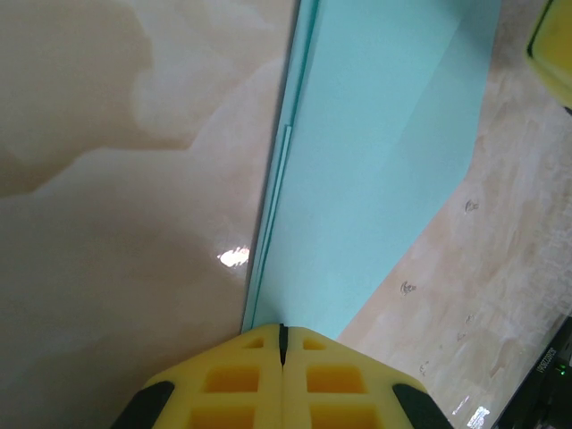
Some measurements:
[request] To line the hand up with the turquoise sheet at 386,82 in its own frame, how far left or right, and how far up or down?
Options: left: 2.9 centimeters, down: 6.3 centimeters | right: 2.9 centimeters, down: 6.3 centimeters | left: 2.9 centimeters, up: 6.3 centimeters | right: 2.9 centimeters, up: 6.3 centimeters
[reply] right: 2.9 centimeters, up: 6.3 centimeters
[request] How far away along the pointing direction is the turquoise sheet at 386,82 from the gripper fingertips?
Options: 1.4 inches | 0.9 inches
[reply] 1.4 inches
